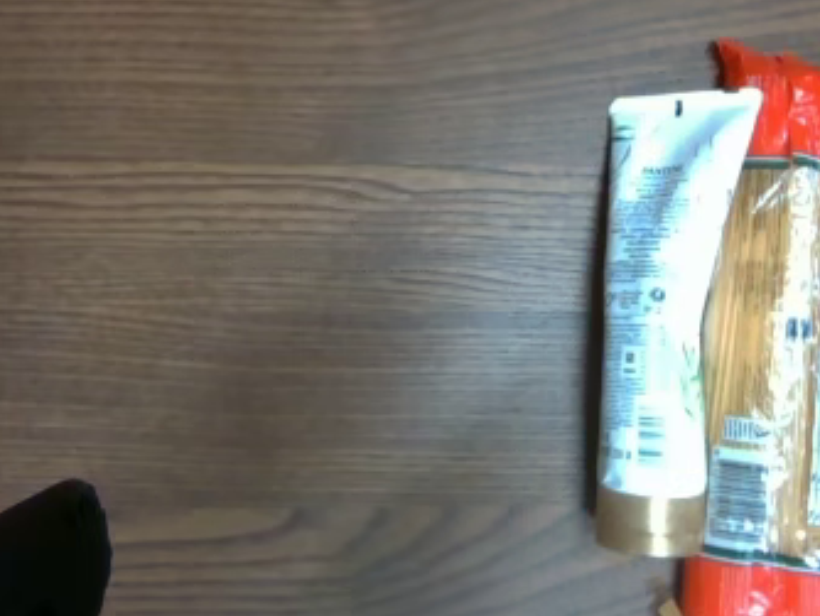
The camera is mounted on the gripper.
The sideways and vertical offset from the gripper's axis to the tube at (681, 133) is 7.8 centimeters to the right and 4.5 centimeters down.
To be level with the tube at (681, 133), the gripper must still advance 28.7 centimeters.
